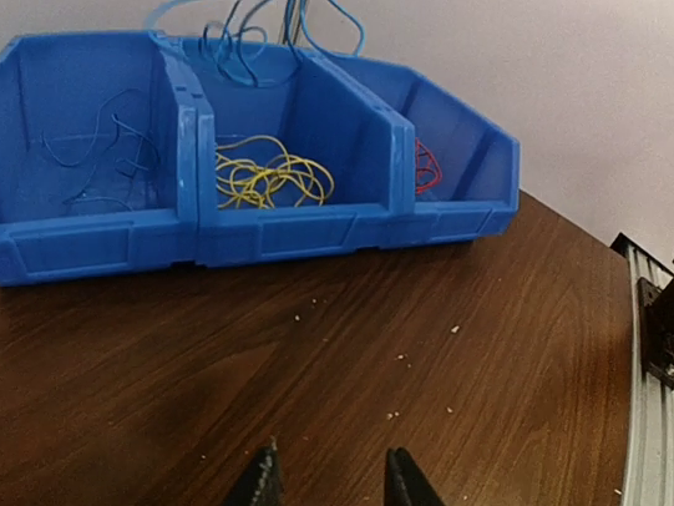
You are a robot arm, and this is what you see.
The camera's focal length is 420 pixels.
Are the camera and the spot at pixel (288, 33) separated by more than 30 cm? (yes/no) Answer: Yes.
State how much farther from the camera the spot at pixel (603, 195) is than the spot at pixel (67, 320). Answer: 35 cm.
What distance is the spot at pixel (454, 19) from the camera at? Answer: 59 cm.
